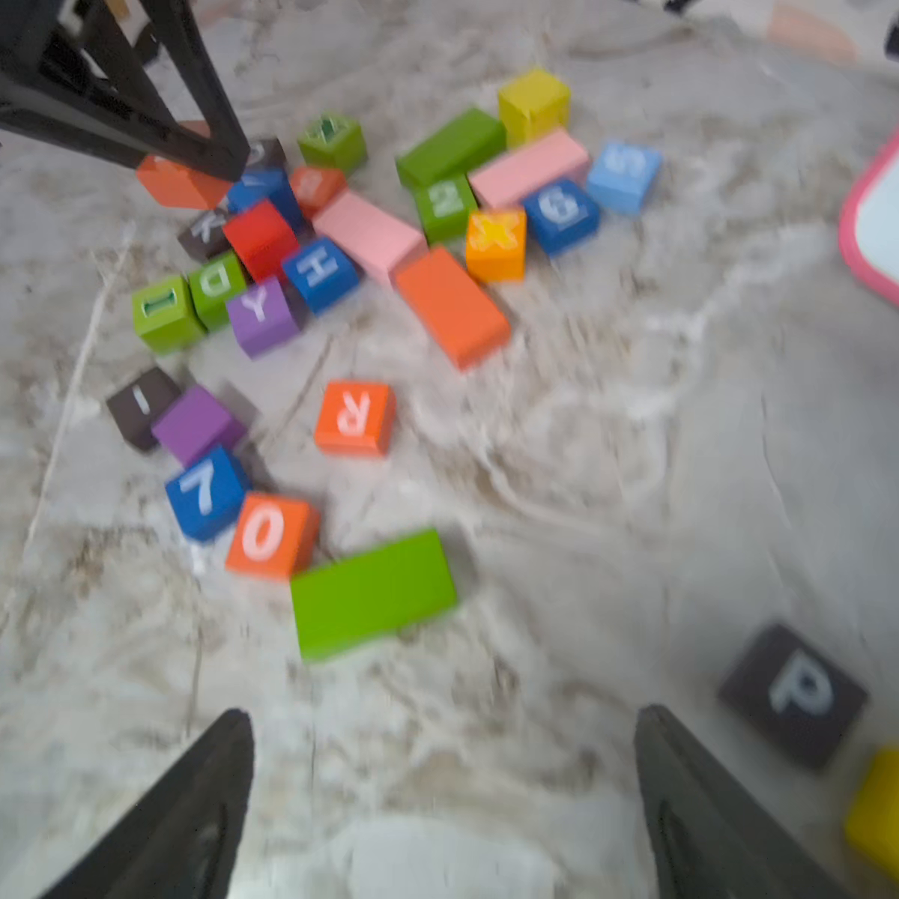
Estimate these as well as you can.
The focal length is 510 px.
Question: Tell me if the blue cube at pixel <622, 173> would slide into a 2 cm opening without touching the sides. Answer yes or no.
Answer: no

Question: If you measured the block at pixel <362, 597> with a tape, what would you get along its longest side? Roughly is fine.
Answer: I'd say 6 cm.

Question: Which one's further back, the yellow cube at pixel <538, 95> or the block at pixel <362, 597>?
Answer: The yellow cube is deeper.

